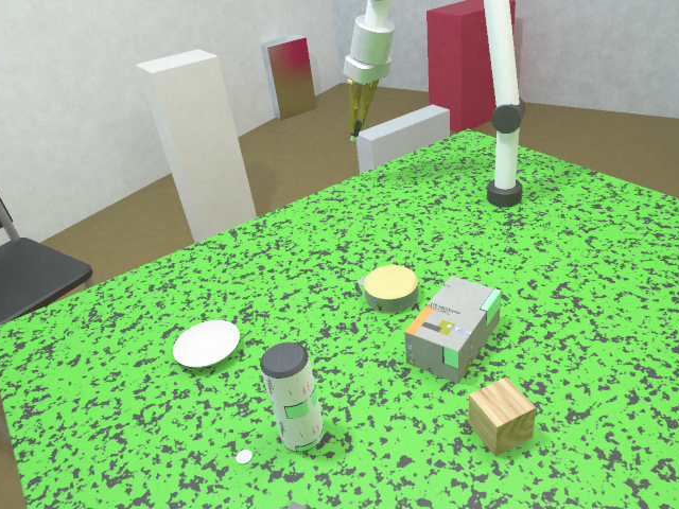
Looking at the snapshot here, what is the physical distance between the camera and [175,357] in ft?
2.546

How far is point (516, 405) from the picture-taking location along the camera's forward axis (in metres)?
0.590

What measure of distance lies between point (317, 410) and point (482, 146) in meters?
0.874

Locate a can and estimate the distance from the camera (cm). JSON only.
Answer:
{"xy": [293, 396], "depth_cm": 58.4}

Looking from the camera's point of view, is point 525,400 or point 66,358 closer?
point 525,400

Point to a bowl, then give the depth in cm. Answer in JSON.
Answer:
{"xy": [206, 344], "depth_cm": 81.5}

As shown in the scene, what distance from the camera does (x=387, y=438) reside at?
0.640 meters

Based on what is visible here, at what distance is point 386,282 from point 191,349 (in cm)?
30.8

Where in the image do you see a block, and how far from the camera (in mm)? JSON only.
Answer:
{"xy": [501, 416], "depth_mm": 581}

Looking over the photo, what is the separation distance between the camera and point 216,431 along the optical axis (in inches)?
26.92

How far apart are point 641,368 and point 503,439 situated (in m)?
0.231

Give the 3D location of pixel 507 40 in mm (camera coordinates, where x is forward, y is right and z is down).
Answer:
(883, 280, -357)

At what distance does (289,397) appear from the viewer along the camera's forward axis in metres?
0.583

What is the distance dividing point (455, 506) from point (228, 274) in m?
0.566

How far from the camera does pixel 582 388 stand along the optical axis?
2.166 ft

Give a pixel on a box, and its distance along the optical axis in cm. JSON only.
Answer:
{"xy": [453, 328], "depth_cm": 69.5}

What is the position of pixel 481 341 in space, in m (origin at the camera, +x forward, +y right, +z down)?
(0.728, 0.194, 0.120)

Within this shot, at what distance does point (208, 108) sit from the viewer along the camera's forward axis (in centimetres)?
213.9

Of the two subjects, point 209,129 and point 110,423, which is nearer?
point 110,423

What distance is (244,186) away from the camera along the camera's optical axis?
7.778ft

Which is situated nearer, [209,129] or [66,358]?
[66,358]
